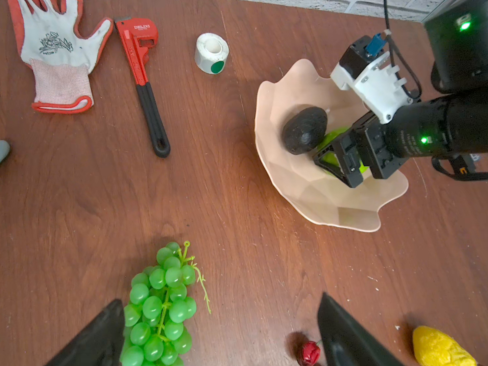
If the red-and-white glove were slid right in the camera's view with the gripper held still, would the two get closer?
yes

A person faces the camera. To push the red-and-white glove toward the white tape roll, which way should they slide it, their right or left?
left

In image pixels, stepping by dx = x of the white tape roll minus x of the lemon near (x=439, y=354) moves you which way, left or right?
left

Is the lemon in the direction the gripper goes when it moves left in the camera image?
no

